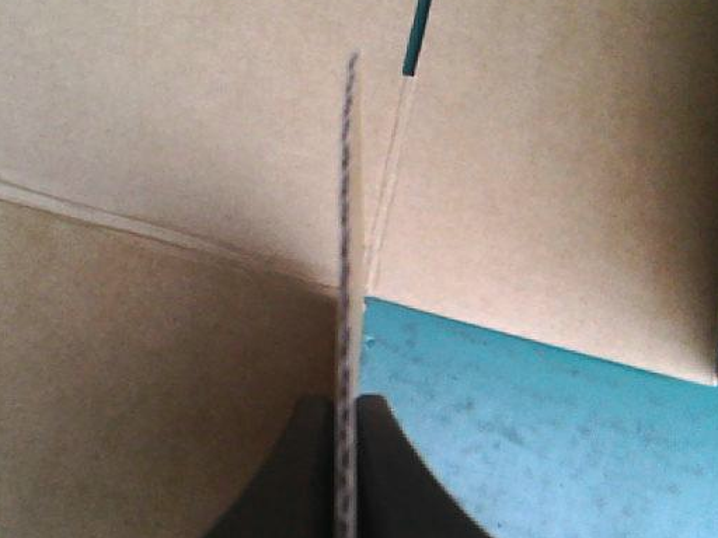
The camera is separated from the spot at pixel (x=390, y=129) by 7 in.
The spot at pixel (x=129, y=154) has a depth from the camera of 6 in.
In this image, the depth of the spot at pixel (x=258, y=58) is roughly 7 in.
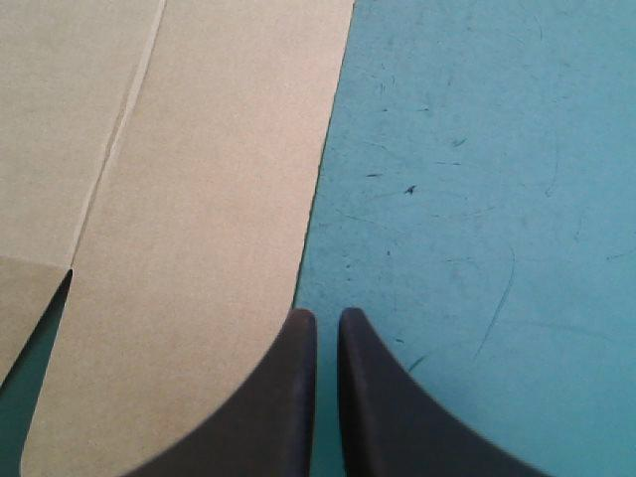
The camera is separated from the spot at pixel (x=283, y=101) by 10 in.
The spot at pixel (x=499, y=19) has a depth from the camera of 10 in.
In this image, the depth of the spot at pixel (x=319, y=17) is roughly 10 in.
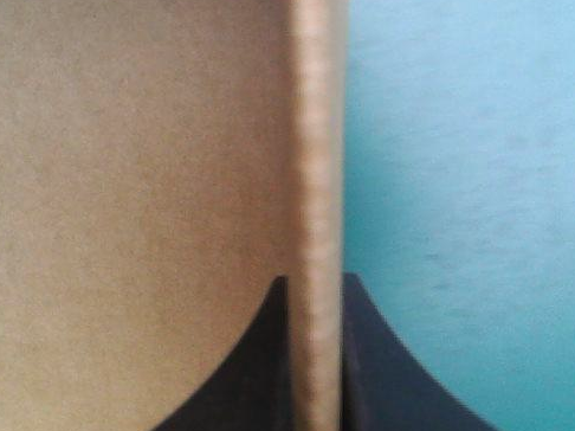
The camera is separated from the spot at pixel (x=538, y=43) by 8 in.
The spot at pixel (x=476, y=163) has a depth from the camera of 9 in.
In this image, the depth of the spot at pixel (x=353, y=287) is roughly 4 in.
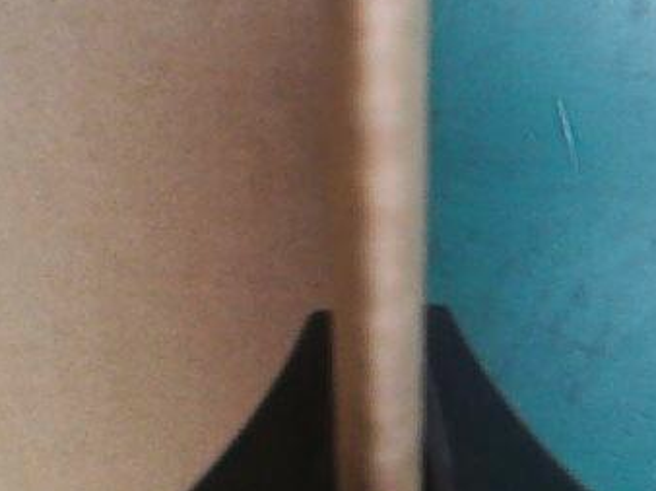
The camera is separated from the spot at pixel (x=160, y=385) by 7 in.
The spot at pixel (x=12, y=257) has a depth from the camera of 7 in.
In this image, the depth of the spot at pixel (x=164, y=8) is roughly 6 in.
